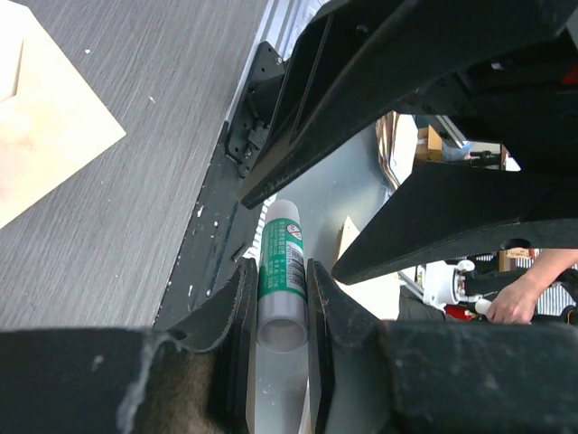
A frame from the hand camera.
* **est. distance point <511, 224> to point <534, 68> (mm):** 51
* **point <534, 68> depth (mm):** 102
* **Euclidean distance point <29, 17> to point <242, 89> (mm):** 253
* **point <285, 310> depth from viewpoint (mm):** 120
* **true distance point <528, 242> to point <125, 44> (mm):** 400
